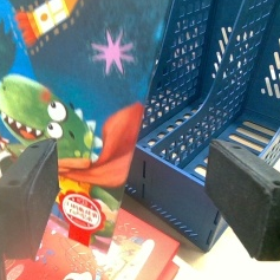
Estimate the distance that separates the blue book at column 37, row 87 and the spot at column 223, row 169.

~116 mm

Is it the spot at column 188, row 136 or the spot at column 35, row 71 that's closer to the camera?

the spot at column 35, row 71

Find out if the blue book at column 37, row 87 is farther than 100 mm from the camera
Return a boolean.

true

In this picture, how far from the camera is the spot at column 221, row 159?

~95 mm

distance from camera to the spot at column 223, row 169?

~94 mm

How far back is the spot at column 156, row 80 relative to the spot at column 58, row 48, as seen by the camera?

~239 mm

